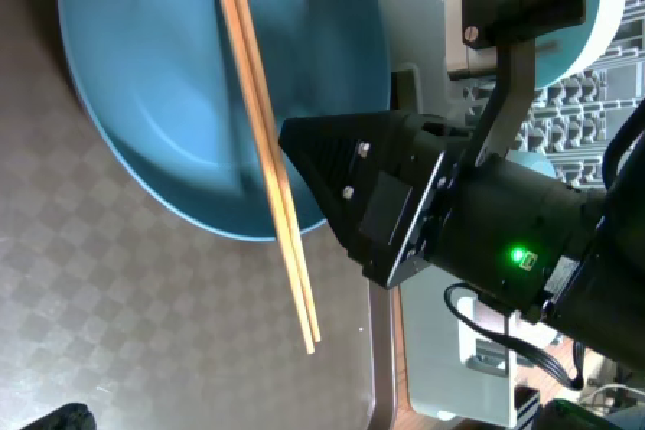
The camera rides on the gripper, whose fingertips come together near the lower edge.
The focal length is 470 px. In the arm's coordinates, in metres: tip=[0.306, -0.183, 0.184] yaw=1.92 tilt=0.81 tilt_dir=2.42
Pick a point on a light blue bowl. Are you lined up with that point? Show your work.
Light blue bowl: at (146, 48)
Spot straight below the gripper: (55, 297)
Error right in the image ≈ 0.049 m
Error up in the image ≈ 0.131 m
Image right, in the arm's axes = (cos(yaw), sin(yaw)) = (cos(1.92), sin(1.92)) = (-0.342, 0.940)
Image up, in the arm's axes = (-sin(yaw), cos(yaw)) = (-0.940, -0.342)
Move = error right * image right + error up * image up = 0.049 * (-0.342, 0.940) + 0.131 * (-0.940, -0.342) = (-0.140, 0.001) m
New position = tip + move = (0.306, -0.183) + (-0.140, 0.001) = (0.166, -0.182) m
Length of the move = sqrt((-0.140)^2 + 0.001^2) = 0.140 m
Lined up (within 0.02 m)? 0.140 >= 0.02, so no
